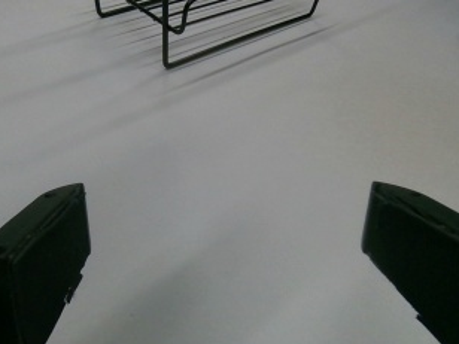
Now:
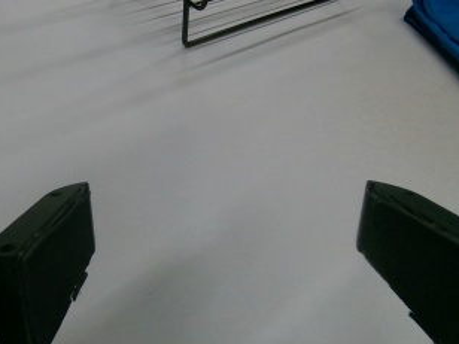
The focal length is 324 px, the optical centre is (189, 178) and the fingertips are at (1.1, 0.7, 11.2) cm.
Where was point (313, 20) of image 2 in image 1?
[290, 38]
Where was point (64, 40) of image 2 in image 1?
[49, 65]
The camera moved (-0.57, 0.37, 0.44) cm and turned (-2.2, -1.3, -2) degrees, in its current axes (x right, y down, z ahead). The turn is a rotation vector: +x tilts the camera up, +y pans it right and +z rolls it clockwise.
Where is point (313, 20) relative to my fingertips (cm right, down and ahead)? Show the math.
Same point in image 1: (290, 38)
Lens distortion: small
Corrected for the turn = (290, 38) rotated by (2.2, 1.3, 2) degrees = (305, 26)
Parallax in x = 305 − 313 = -8 px, too small to triangulate
Depth by eye ≈ 29.5 cm
Right of the camera ≈ 11.4 cm
Down from the camera ≈ -14.6 cm
From the fingertips = (right, down, depth) − fingertips = (11.4, -14.6, 29.5) − (1.1, 0.7, 11.2) = (10.3, -15.3, 18.3) cm
Between the fingers? no
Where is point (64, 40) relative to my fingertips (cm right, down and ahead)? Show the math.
Same point in image 1: (49, 65)
Lens distortion: small
Corrected for the turn = (49, 65) rotated by (2.2, 1.3, 2) degrees = (60, 47)
Parallax in y = 47 − 40 = 7 px, too small to triangulate
Depth by eye ≈ 24.1 cm
Right of the camera = (x − centre x) × depth / focal length = (64 − 189) × 24.1 / 324 = -9.3 cm
Down from the camera = (y − centre y) × depth / focal length = (40 − 178) × 24.1 / 324 = -10.3 cm
From the fingertips = (right, down, depth) − fingertips = (-9.3, -10.3, 24.1) − (1.1, 0.7, 11.2) = (-10.4, -11.0, 12.9) cm
Between the fingers? no
